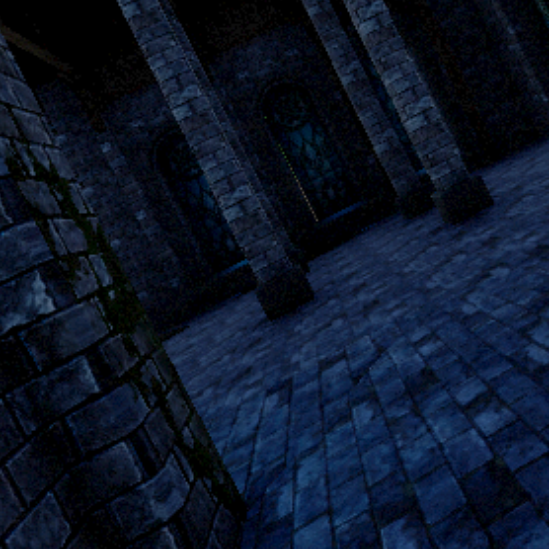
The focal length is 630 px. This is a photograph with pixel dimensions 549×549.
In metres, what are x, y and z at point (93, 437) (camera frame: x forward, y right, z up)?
(2.76, -0.66, -0.60)

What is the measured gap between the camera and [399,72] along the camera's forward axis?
29.8ft

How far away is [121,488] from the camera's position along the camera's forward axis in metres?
2.78

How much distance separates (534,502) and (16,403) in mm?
1905

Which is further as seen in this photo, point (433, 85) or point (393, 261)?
point (433, 85)

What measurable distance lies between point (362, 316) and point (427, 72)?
11773mm

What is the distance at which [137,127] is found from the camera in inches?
671

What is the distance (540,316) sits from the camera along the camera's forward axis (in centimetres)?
378

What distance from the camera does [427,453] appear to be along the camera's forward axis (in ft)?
9.86

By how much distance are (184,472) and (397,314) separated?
322cm

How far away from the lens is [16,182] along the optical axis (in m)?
2.75

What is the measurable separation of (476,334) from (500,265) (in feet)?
5.24

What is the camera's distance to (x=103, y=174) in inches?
679

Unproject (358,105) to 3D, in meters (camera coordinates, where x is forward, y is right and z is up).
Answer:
(13.07, 1.81, 3.61)

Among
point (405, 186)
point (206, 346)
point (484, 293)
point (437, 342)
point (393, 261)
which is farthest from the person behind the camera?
point (405, 186)

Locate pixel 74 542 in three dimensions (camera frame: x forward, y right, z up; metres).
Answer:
(2.61, -0.67, -0.92)

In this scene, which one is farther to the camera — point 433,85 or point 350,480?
point 433,85

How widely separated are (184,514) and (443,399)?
1.43 m

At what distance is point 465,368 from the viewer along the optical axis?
3.70m

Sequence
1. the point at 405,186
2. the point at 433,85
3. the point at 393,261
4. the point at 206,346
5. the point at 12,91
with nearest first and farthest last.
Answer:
the point at 12,91 → the point at 393,261 → the point at 206,346 → the point at 405,186 → the point at 433,85

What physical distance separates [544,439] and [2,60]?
3.02 meters

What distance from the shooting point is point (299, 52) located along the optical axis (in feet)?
54.5

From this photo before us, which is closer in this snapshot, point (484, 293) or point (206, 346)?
point (484, 293)
